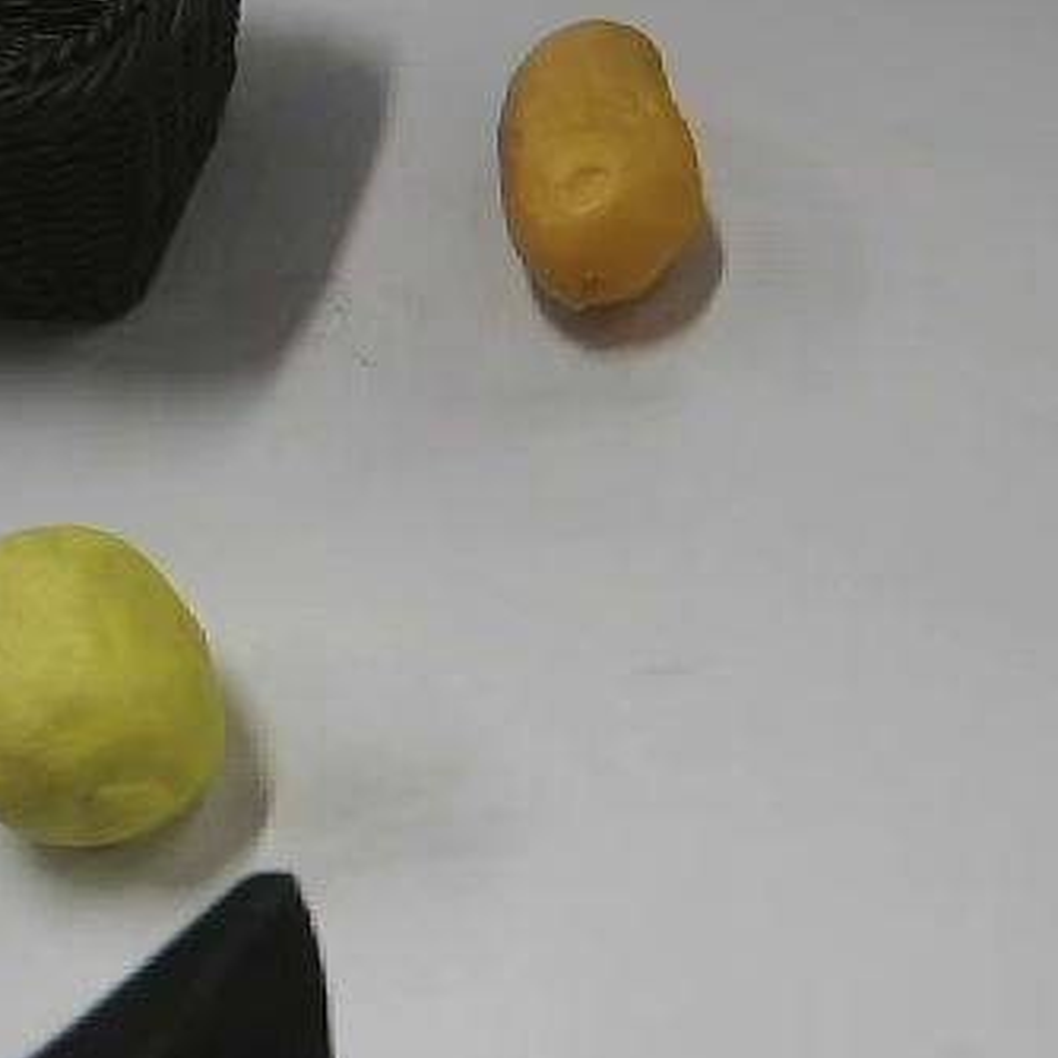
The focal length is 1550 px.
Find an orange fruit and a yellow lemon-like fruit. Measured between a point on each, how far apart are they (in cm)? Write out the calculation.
Orange fruit: at (600, 163), depth ~ 45.7 cm
Yellow lemon-like fruit: at (77, 682), depth ~ 33.3 cm
Difference in the image plane ~ 18.2 cm
Depth difference = 45.7 - 33.3 = 12.4 cm
Distance = sqrt(difference in the image plane**2 + depth difference**2) = sqrt(18.2**2 + 12.4**2) = 22.0 cm
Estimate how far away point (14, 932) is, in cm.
36.2
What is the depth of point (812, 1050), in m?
0.349
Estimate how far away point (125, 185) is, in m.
0.438
